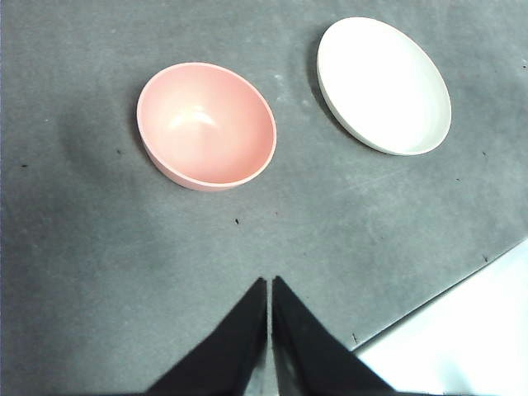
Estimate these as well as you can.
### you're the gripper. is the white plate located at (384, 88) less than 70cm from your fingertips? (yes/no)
yes

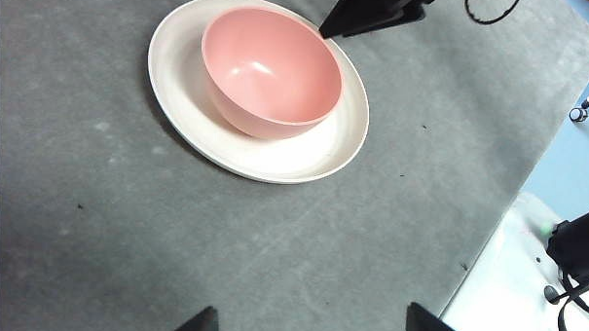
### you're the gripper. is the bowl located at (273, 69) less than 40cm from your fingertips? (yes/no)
yes

